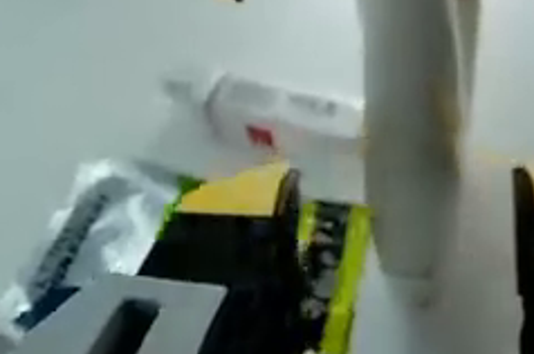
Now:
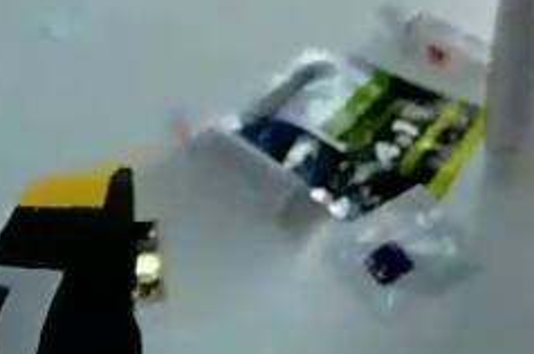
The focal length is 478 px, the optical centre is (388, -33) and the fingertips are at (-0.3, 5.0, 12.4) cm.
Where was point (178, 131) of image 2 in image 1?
out of view
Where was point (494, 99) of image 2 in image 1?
[387, 177]
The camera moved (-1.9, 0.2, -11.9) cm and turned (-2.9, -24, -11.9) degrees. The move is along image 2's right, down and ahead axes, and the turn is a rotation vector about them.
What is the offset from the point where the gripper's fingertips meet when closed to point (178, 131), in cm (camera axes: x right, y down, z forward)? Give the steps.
Match in image 1: out of view, so can't triangulate
Depth ≈ 31.6 cm
Right of the camera ≈ -15.6 cm
Down from the camera ≈ 12.2 cm
Offset = (right, down, depth) − fingertips = (-15.6, 12.2, 31.6) − (-0.3, 5.0, 12.4) = (-15.3, 7.2, 19.2) cm
Between the fingers? no
